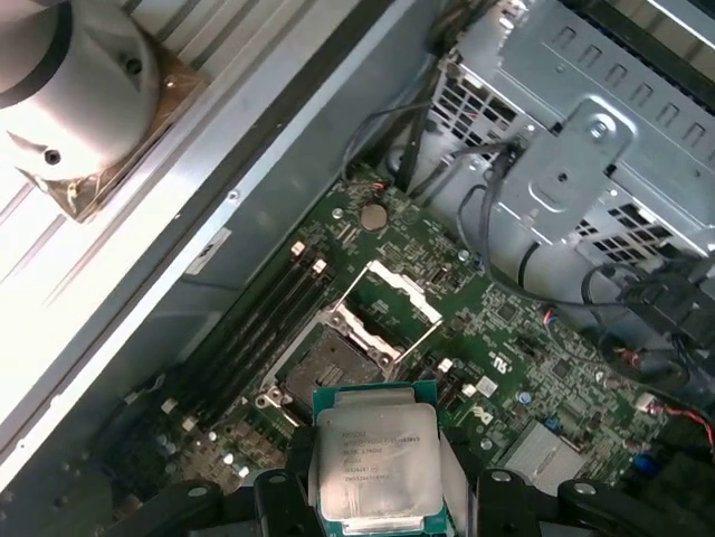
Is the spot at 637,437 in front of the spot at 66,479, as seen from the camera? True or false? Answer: False.
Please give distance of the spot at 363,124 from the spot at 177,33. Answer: 20.6cm.
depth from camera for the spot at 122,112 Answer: 33.2cm.
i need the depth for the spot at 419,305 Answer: 33.3cm.
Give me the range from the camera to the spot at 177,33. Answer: 37.8cm.
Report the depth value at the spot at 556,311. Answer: 34.4cm.
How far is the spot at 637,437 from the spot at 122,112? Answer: 45.5cm.
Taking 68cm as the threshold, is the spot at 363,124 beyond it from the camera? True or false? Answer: False.
